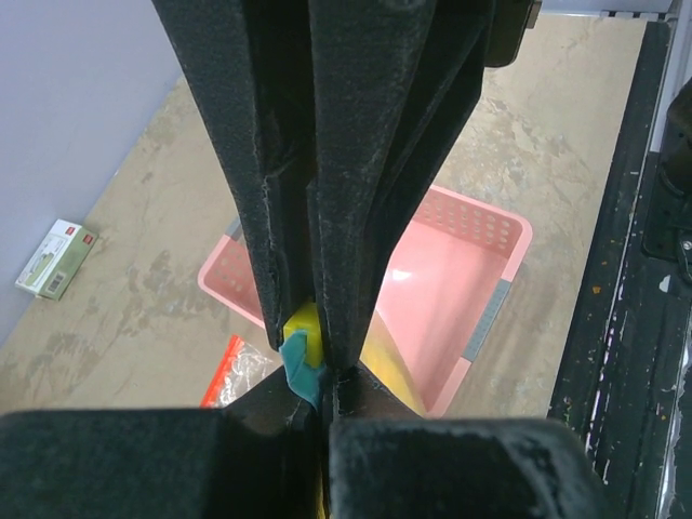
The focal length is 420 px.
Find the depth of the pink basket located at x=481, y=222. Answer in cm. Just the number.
42.9
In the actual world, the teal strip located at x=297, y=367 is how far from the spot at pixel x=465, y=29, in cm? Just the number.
7.6
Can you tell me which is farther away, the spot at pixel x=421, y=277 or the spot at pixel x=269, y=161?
spot at pixel x=421, y=277
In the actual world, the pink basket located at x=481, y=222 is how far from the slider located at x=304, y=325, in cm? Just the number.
37.1
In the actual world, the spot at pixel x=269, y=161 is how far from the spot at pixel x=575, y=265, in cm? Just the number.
45.4
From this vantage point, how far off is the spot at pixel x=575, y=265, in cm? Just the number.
44.8
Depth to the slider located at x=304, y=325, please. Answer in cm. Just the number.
9.2
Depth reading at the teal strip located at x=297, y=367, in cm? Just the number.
9.1
